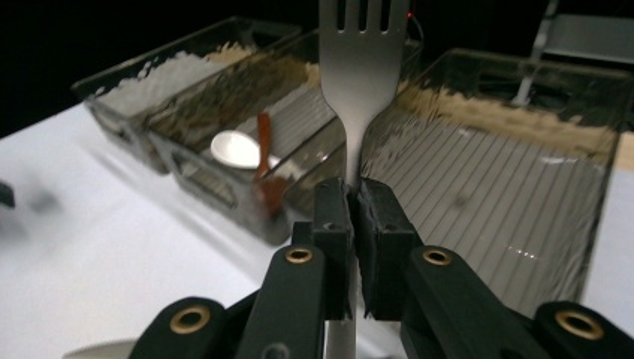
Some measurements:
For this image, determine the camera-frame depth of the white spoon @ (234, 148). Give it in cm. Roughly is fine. 35 cm.
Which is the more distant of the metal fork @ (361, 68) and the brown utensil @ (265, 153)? The brown utensil.
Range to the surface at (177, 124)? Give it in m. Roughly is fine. 0.34 m.
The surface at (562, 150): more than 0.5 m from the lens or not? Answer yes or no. No.
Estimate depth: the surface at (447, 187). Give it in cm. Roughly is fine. 29 cm.
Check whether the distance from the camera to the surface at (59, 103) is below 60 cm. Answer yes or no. No.
